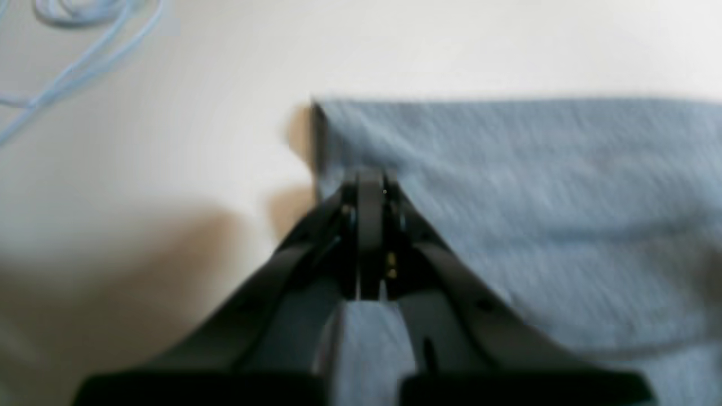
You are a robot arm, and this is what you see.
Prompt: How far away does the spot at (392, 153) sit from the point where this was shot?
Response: 8.1 in

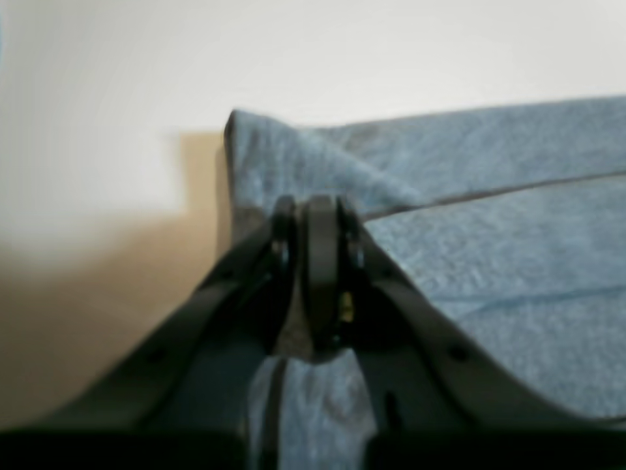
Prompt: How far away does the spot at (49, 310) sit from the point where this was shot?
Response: 6.9 in

